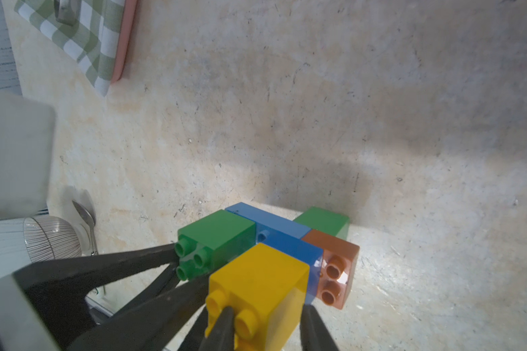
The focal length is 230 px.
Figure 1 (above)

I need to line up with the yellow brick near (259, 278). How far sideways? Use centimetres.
Left 0.6 cm

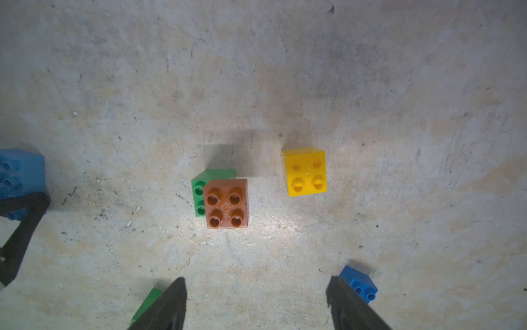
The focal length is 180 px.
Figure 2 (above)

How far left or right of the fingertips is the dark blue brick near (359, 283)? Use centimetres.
Right 10.5 cm

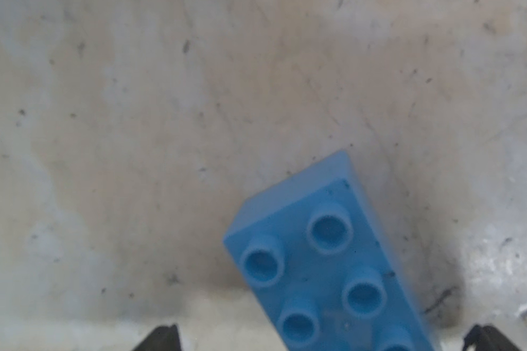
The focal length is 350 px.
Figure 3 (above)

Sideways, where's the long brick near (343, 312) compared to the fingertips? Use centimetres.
Right 0.7 cm

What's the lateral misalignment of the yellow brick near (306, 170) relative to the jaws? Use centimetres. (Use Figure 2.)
Right 3.6 cm

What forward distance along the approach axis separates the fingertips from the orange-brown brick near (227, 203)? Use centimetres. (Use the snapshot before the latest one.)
About 5.2 cm

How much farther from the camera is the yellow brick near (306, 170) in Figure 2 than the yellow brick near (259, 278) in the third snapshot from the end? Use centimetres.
5.5 cm

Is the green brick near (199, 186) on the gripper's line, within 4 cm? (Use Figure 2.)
No

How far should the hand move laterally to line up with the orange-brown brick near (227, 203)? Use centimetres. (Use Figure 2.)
Left 2.6 cm

